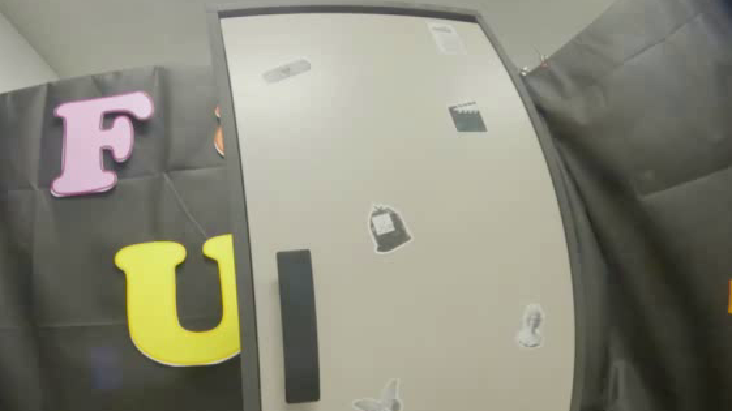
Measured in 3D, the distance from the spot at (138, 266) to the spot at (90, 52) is 2313 millimetres.
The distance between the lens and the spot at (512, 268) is 464 millimetres.
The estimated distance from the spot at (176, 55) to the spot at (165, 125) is 1923 millimetres.
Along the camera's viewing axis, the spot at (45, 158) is 882 millimetres out.
